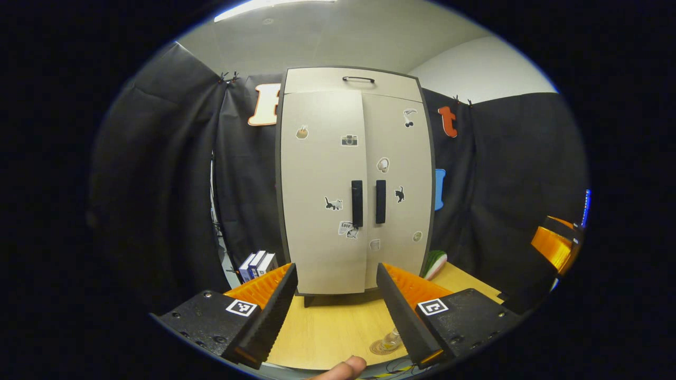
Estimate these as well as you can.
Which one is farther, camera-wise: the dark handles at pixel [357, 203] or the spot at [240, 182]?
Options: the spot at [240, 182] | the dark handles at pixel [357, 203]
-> the spot at [240, 182]
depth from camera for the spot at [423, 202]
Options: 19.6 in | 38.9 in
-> 19.6 in
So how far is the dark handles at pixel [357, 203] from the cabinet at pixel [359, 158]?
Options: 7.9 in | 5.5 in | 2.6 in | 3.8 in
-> 5.5 in
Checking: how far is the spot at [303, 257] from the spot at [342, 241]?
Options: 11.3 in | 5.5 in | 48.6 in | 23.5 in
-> 5.5 in
